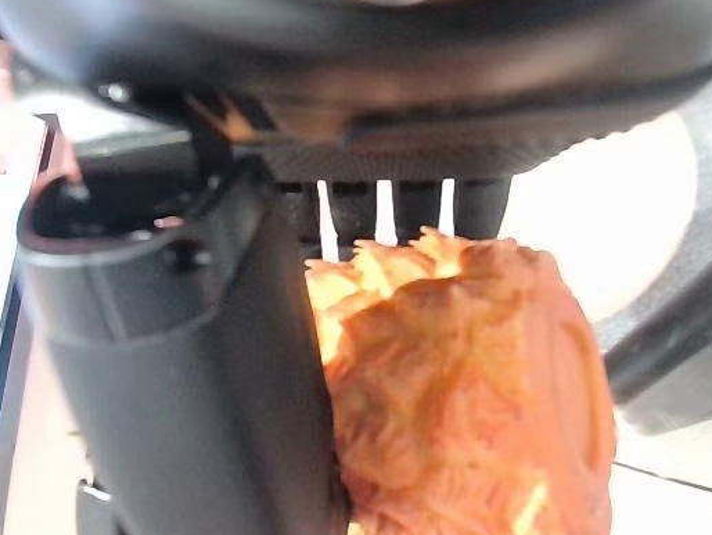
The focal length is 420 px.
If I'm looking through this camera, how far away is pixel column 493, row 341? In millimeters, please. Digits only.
77
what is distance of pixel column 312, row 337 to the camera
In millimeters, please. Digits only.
65
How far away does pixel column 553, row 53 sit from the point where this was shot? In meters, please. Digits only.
0.046
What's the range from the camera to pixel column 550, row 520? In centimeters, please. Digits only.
7.4
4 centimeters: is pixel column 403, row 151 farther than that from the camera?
Yep
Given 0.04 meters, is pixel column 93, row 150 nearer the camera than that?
Nope
